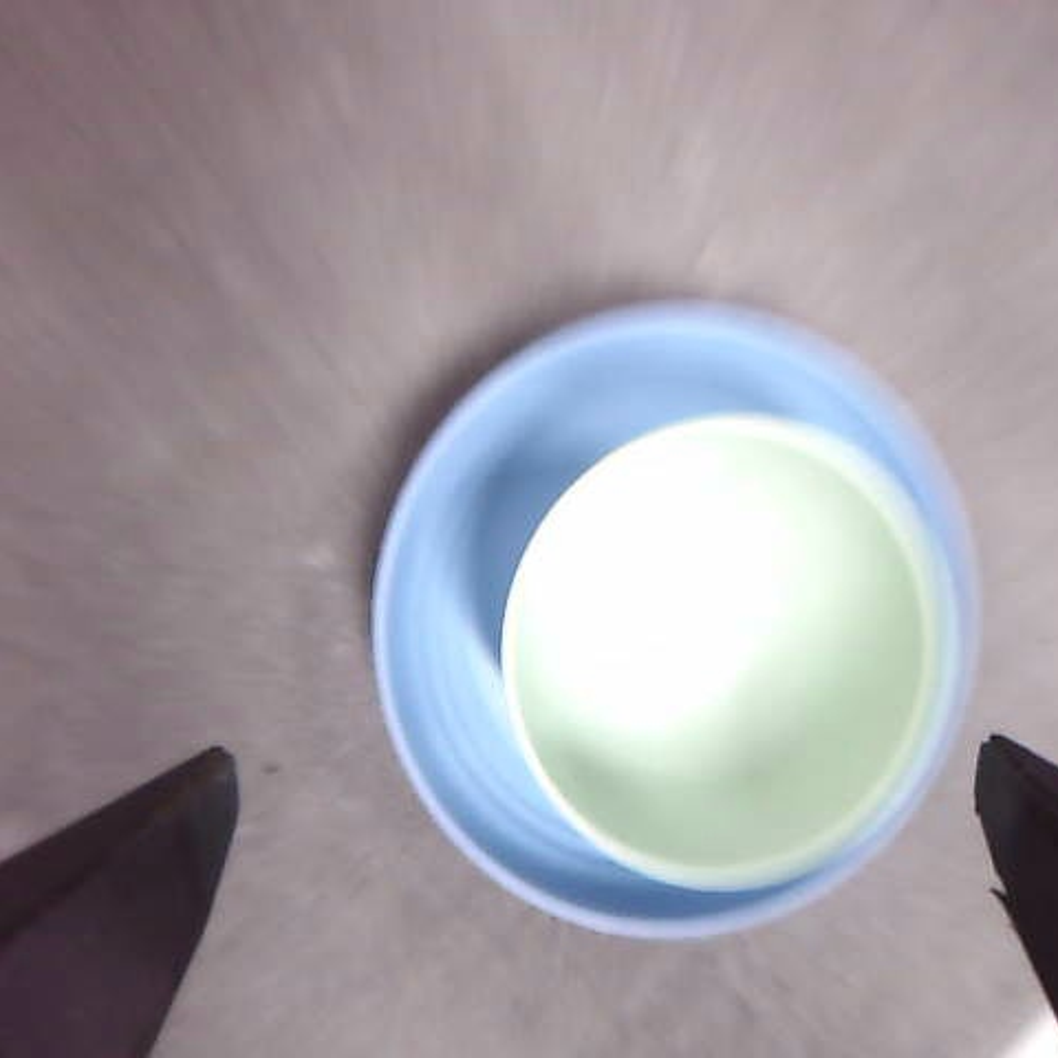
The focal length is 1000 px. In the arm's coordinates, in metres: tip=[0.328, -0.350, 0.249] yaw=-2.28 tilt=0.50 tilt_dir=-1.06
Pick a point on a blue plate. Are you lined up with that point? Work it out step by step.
Blue plate: pixel (627, 373)
Spot straight below the gripper: (514, 698)
Gap right in the picture ≈ 0.040 m
Gap up in the picture ≈ 0.103 m
Picture right, in the arm's axes = (cos(yaw), sin(yaw)) = (cos(-2.28), sin(-2.28)) = (-0.651, -0.759)
Picture up, in the arm's axes = (-sin(yaw), cos(yaw)) = (0.759, -0.651)
Move = gap right * picture right + gap up * picture up = 0.040 * (-0.651, -0.759) + 0.103 * (0.759, -0.651) = (0.052, -0.097) m
Target = tip + move = (0.328, -0.350) + (0.052, -0.097) = (0.380, -0.447) m
Length of the move = sqrt(0.052^2 + (-0.097)^2) = 0.110 m
Lined up (within 0.02 m)? 0.110 >= 0.02, so no
